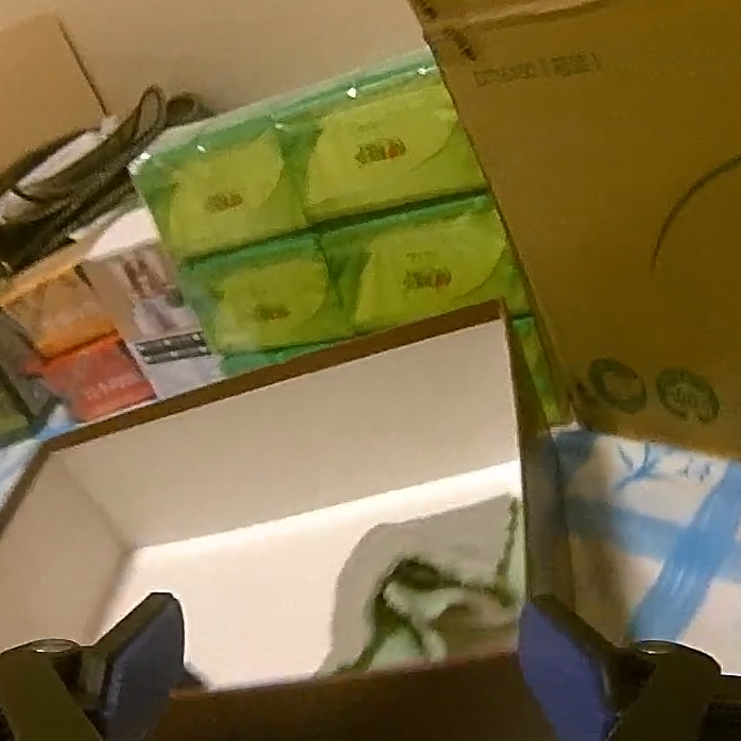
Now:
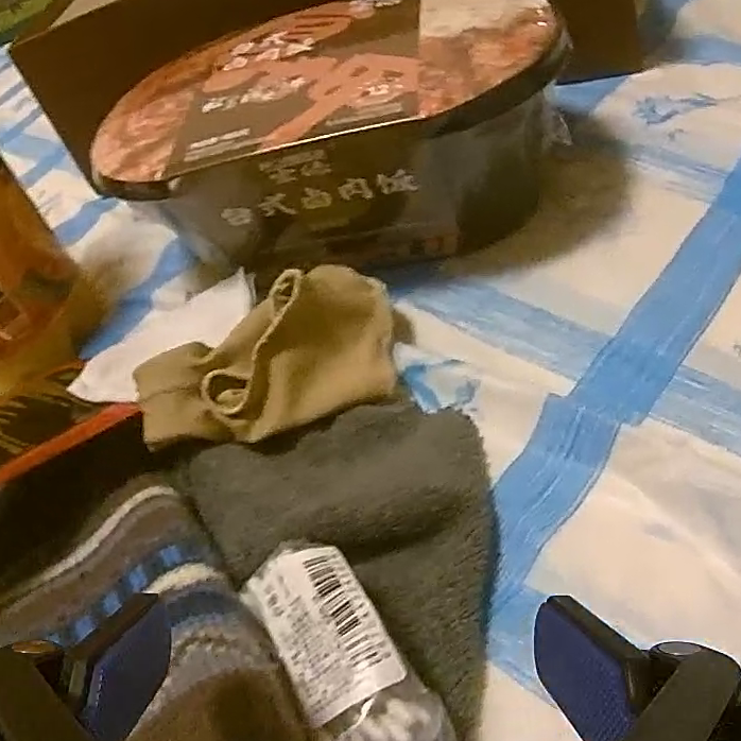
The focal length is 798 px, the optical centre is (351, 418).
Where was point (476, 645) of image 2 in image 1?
out of view
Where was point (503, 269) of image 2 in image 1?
out of view
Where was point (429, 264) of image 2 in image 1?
out of view
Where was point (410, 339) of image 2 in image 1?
out of view
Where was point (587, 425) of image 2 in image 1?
out of view
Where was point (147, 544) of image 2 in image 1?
out of view
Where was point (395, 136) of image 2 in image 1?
out of view
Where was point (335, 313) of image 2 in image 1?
out of view
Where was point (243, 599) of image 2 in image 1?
out of view
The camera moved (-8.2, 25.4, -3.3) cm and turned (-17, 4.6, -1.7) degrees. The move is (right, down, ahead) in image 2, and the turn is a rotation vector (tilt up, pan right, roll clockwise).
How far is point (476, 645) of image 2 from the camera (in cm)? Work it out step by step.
Match in image 1: out of view, so can't triangulate
Depth by eye ≈ 22.3 cm
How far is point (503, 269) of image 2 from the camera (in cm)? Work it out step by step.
Match in image 1: out of view, so can't triangulate
Depth by eye ≈ 32.0 cm
